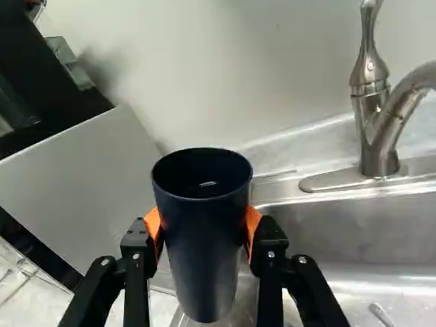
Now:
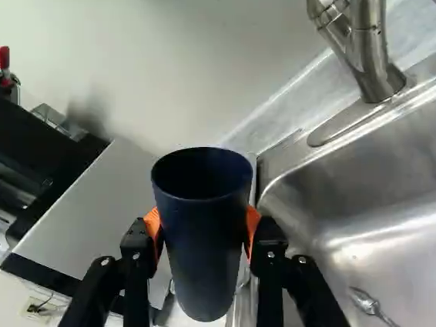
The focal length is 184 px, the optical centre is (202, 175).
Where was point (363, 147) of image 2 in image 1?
[344, 208]
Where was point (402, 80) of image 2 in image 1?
[396, 167]
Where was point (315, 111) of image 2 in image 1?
[313, 161]
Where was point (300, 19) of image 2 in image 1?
[335, 79]
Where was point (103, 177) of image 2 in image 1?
[96, 138]
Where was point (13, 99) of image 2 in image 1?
[31, 17]
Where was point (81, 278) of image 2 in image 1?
[34, 233]
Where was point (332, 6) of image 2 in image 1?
[372, 83]
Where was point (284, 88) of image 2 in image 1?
[297, 130]
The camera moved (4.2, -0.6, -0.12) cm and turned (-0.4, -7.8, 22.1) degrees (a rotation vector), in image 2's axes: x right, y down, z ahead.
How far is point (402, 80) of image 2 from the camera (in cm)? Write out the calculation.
In image 1: (396, 167)
Lens distortion: too large to triangulate
Depth by eye ≈ 24.9 cm
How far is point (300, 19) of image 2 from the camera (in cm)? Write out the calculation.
In image 1: (335, 79)
Lens distortion: small
With the camera's turn undone = (335, 79) rotated by (0.4, 7.8, -22.1) degrees = (324, 15)
Disparity in x = 324 - 300 = 24 px
Pixels from centre = 324 - 202 = 122 px
Depth = (focal length × move right - pixels from centre × move ahead) / disparity = (184 × 4.2 - 122 × (-0.12)) / 24 = (772.8 - (-14.64)) / 24 = 787.44 / 24 = 32.8 cm
